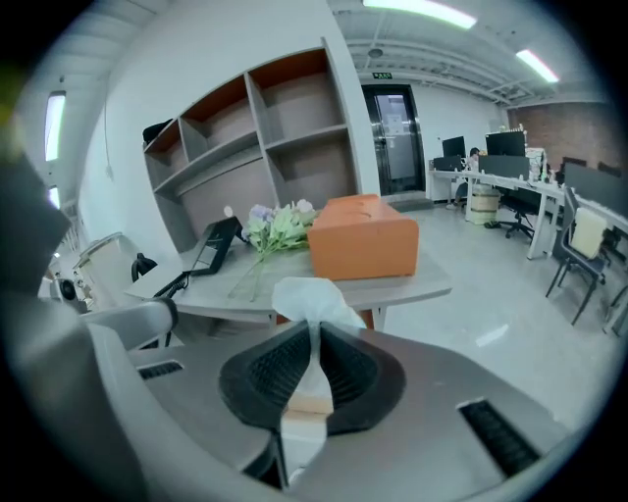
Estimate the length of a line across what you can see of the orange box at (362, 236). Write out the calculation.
Physical span ≈ 14.5 cm
Opposite edges: (308, 240), (418, 233)
Apparent span = √((418 - 308)² + (240 - 233)²) = 110 px
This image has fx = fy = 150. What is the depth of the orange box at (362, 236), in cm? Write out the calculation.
Depth = focal length × physical span / apparent span = 150 × 14.5 / 110 = 19.8 cm
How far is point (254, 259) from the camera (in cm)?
34.7
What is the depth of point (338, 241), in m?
0.192
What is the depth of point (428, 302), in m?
0.838
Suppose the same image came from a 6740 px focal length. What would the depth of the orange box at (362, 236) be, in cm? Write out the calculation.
Depth = focal length × physical span / apparent span = 6740 × 14.5 / 110 = 888.5 cm
